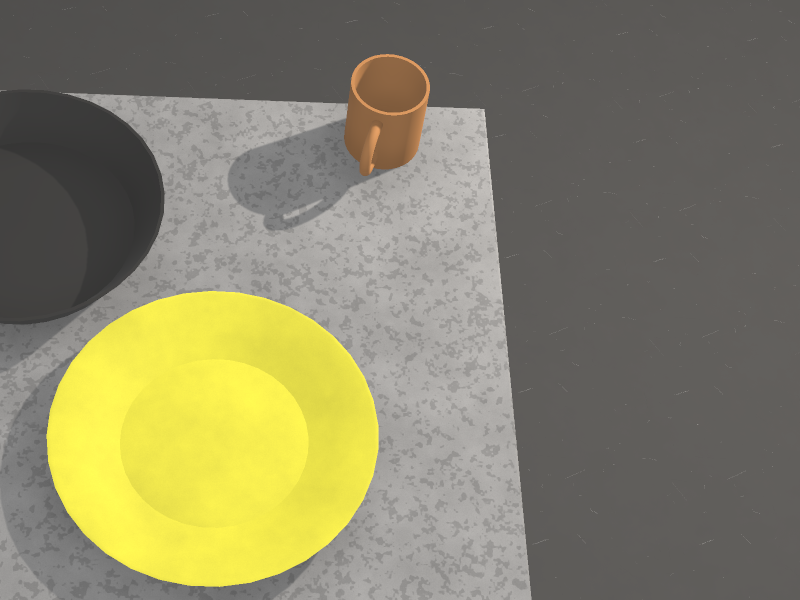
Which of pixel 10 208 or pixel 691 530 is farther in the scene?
pixel 691 530

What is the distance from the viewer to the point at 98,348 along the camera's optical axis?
117.9 cm

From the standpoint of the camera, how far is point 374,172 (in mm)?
1331

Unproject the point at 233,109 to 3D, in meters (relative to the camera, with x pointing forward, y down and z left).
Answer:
(1.352, -0.178, 0.156)

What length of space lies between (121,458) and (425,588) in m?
0.261

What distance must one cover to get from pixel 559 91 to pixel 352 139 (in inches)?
48.23

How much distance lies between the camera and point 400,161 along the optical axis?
1.331 m

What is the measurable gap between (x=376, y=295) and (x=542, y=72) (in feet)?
4.363

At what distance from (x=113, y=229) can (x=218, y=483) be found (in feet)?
0.852

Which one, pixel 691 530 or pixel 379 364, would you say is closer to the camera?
pixel 379 364

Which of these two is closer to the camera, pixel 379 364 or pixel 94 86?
pixel 379 364

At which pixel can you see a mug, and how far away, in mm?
(382,129), 1285 mm

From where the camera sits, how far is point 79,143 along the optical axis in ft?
4.258

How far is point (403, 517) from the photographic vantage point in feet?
3.780

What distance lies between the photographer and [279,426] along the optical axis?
1178 mm

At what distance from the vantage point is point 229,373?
1199mm

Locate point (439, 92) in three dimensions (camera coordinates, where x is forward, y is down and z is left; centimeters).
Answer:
(245.3, -35.2, -6.7)

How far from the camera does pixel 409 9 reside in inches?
100.26
